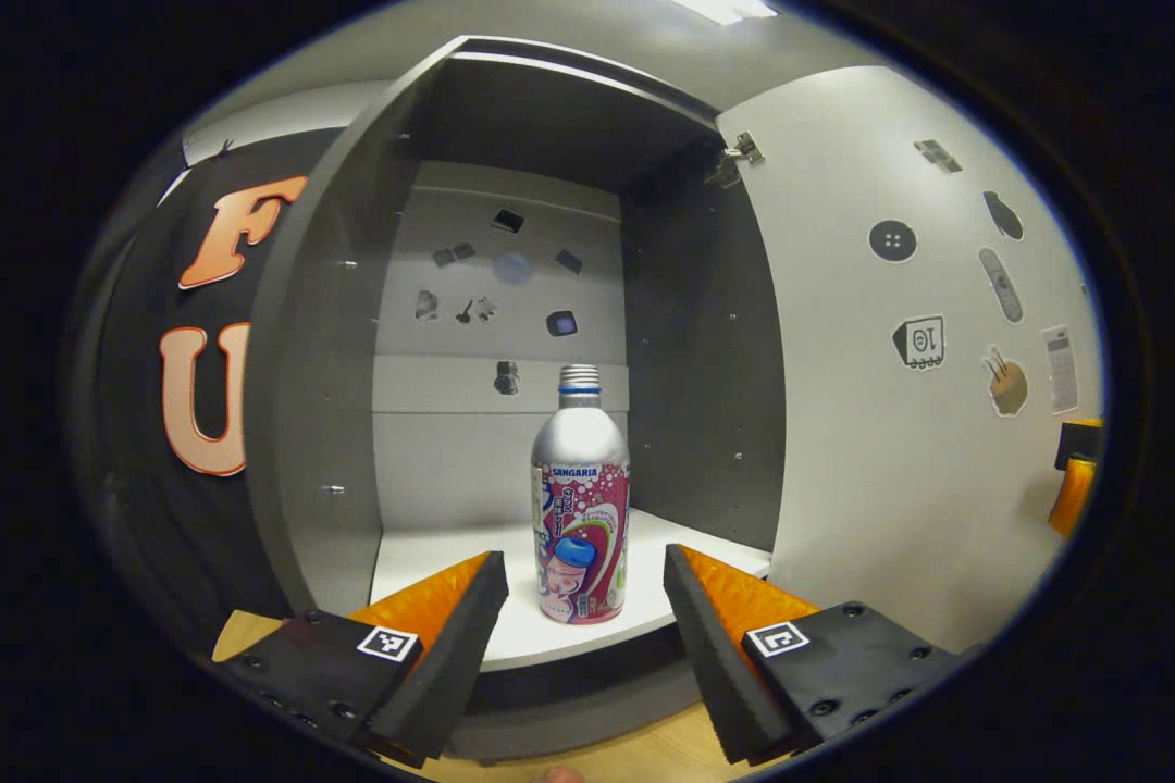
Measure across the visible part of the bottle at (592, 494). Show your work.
Actual size ≈ 5.8 cm
Opposite edges: (533, 494), (628, 494)
Size in the image = 628 − 533 = 95 px
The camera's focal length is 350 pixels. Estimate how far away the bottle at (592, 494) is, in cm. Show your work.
Depth = focal length × actual size / size in the image = 350 × 5.8 / 95 = 21.4 cm
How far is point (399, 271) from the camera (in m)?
0.38
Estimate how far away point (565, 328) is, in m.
0.46
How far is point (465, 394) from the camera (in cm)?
39.5
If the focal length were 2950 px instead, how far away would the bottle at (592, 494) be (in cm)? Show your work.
Depth = focal length × actual size / size in the image = 2950 × 5.8 / 95 = 180.1 cm
